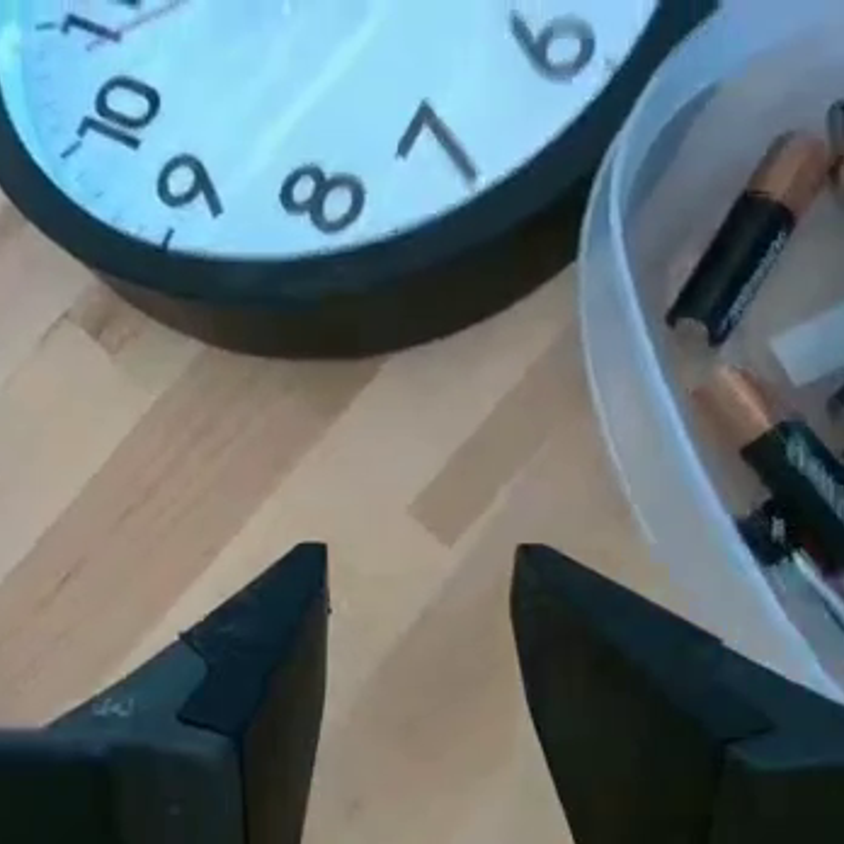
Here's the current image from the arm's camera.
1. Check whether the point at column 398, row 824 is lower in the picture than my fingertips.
yes
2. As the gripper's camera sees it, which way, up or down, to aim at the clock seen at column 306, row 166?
up
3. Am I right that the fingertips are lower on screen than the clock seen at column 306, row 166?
yes
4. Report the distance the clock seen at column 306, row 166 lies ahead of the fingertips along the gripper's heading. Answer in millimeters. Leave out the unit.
112
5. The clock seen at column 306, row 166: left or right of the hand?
left
